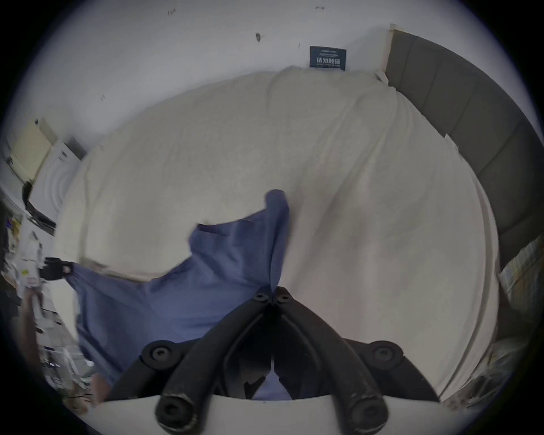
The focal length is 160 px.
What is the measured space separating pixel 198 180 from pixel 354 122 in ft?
1.125

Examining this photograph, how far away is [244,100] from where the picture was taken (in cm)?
38.3

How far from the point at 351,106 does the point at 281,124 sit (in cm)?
19.8

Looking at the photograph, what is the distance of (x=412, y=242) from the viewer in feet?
0.568

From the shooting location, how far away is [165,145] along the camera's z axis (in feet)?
1.115

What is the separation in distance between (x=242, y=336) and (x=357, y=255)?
0.565 feet

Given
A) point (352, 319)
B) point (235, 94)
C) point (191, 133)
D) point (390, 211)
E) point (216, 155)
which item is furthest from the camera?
point (235, 94)

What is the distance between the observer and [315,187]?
227mm

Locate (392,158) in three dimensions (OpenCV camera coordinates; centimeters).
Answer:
(22.5, -11.1, 23.1)

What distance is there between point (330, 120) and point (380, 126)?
0.395ft

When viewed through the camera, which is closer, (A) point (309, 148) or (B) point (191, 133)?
(A) point (309, 148)

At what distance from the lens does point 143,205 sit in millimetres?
266

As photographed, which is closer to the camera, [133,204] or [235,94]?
[133,204]

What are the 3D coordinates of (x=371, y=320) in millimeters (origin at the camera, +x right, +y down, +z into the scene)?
(124, 128, 148)

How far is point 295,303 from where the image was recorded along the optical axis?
85 mm

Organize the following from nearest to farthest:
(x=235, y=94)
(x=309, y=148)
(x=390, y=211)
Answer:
(x=390, y=211) → (x=309, y=148) → (x=235, y=94)

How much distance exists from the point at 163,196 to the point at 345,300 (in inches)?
13.66

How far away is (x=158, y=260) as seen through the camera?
21.7 centimetres

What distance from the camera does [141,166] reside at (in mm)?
321

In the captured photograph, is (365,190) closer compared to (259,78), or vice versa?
(365,190)

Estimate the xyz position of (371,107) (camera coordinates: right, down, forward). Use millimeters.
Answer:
(264, -295, 309)

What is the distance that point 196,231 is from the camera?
0.221 meters

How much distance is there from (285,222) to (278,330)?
0.139 meters
